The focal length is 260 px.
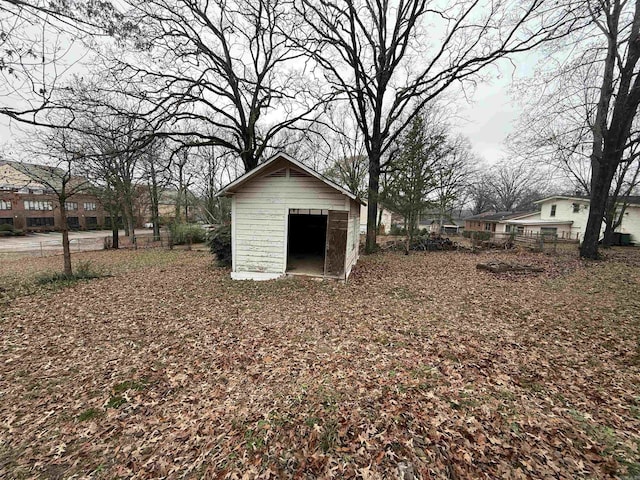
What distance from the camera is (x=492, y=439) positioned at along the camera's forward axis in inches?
110

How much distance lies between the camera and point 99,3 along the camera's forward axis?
5.08m

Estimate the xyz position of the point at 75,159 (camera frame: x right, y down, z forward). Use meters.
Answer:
(-7.29, -2.40, 7.70)

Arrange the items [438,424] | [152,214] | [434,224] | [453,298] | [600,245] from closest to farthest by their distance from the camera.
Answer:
[438,424], [453,298], [600,245], [152,214], [434,224]

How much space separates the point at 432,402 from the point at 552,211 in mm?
37202

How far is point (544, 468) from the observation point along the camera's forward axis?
2.46 m

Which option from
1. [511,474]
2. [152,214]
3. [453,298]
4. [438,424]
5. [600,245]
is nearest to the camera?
[511,474]

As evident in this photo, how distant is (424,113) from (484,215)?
29.0 m

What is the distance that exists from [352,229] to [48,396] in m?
9.02

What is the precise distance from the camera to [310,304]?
7141 millimetres

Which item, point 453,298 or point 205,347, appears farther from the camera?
point 453,298

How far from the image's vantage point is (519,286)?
27.5 ft

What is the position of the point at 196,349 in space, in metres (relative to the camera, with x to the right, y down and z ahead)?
(-2.38, 2.11, 4.97)

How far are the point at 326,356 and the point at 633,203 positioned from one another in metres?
34.2

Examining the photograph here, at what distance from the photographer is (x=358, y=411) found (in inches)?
128

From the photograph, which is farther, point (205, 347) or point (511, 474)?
point (205, 347)

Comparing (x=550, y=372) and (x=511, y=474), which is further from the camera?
(x=550, y=372)

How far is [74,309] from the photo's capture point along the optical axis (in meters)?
6.85

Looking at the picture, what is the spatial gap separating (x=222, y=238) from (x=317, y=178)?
580 centimetres

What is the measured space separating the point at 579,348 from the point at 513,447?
320 centimetres

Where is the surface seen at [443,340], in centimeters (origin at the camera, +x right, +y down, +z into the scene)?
(238, 193, 497)

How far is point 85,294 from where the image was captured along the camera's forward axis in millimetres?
8078

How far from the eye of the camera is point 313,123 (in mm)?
16562
